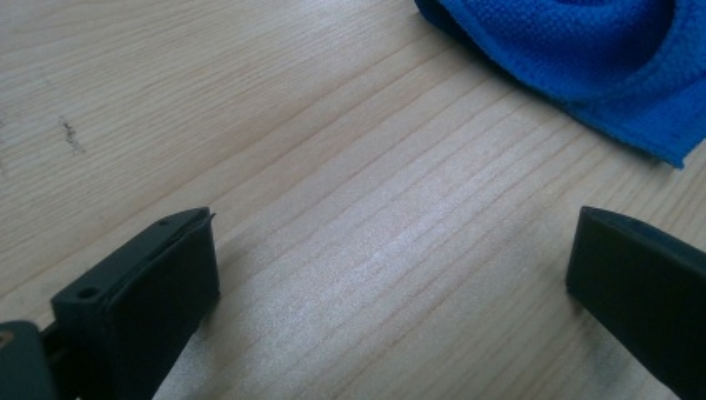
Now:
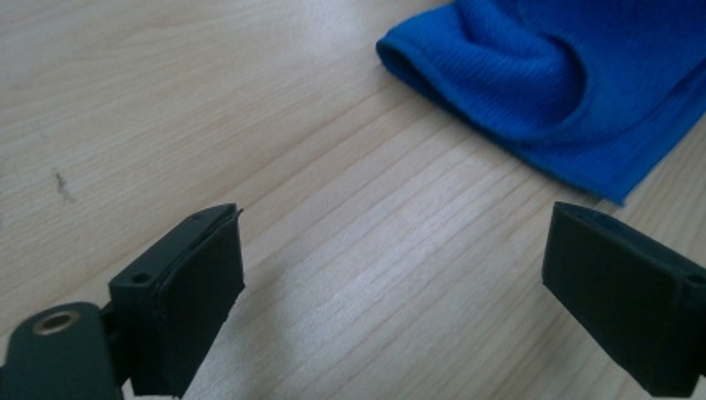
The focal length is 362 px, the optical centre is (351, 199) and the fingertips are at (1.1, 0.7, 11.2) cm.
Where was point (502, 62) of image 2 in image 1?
[559, 13]
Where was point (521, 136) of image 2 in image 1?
[572, 95]
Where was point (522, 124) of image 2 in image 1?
[573, 81]
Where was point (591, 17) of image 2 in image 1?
out of view
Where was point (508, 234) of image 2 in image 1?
[559, 195]
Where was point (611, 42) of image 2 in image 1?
out of view
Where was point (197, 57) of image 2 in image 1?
[214, 2]
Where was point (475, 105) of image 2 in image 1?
[520, 63]
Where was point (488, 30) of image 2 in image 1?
out of view
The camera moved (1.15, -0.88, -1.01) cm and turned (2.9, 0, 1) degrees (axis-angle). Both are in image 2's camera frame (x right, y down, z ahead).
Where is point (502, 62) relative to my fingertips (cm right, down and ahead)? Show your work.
Same point in image 1: (559, 13)
Lens distortion: small
Without the rotation = (559, 13) rotated by (-2.9, 0, -1) degrees = (551, 32)
Disparity in x = 551 - 502 = 49 px
Pixels from centre = 551 - 351 = 200 px
Depth = (focal length * move right - pixels from centre * move ahead) / disparity = (362 * 1.15 - 200 * (-1.01)) / 49 = (416.3 - (-202)) / 49 = 618.3 / 49 = 12.6 cm
Right of the camera = (x - centre x) * depth / focal length = (502 - 351) * 12.6 / 362 = 5.3 cm
Down from the camera = (y - centre y) * depth / focal length = (62 - 199) * 12.6 / 362 = -4.8 cm
Offset = (right, down, depth) - fingertips = (5.3, -4.8, 12.6) - (1.1, 0.7, 11.2) = (4.2, -5.5, 1.4) cm
Between the fingers? no
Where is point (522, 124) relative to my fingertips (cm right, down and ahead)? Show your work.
Same point in image 1: (573, 81)
Lens distortion: small
Without the rotation = (573, 81) rotated by (-2.9, 0, -1) degrees = (568, 97)
Disparity in x = 568 - 522 = 46 px
Pixels from centre = 568 - 351 = 217 px
Depth = (focal length * move right - pixels from centre * move ahead) / disparity = (362 * 1.15 - 217 * (-1.01)) / 46 = (416.3 - (-219.17)) / 46 = 635.47 / 46 = 13.8 cm
Right of the camera = (x - centre x) * depth / focal length = (522 - 351) * 13.8 / 362 = 6.5 cm
Down from the camera = (y - centre y) * depth / focal length = (124 - 199) * 13.8 / 362 = -2.9 cm
Offset = (right, down, depth) - fingertips = (6.5, -2.9, 13.8) - (1.1, 0.7, 11.2) = (5.4, -3.6, 2.6) cm
Between the fingers? no
